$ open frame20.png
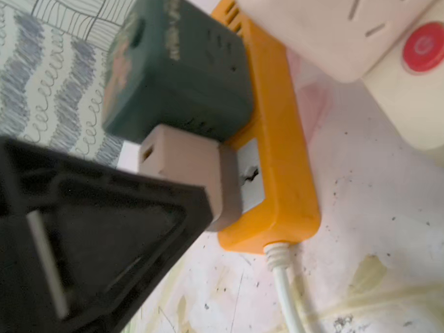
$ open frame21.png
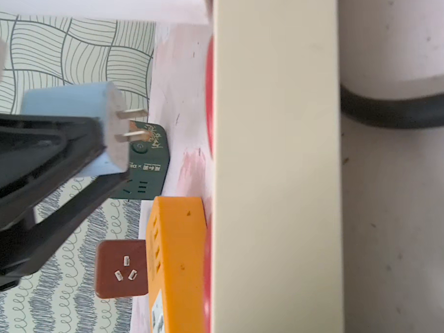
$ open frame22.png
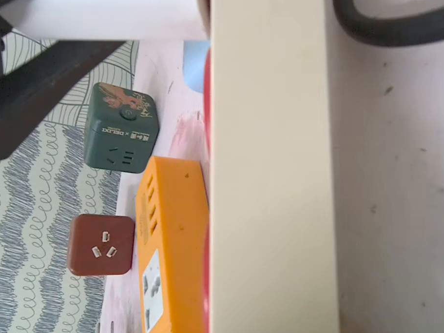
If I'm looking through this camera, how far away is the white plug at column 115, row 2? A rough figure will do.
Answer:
Roughly 10 cm
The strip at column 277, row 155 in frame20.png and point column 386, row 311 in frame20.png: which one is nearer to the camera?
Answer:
Point column 386, row 311 in frame20.png
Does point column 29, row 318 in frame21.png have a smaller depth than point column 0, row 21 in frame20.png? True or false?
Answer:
False
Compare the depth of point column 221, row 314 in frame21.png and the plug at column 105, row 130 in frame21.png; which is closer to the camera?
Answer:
Point column 221, row 314 in frame21.png
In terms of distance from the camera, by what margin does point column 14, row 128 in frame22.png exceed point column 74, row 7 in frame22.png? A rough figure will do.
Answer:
Roughly 3 cm
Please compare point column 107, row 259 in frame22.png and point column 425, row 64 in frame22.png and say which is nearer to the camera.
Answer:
Point column 425, row 64 in frame22.png
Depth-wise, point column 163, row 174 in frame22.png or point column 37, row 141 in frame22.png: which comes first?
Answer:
Point column 163, row 174 in frame22.png
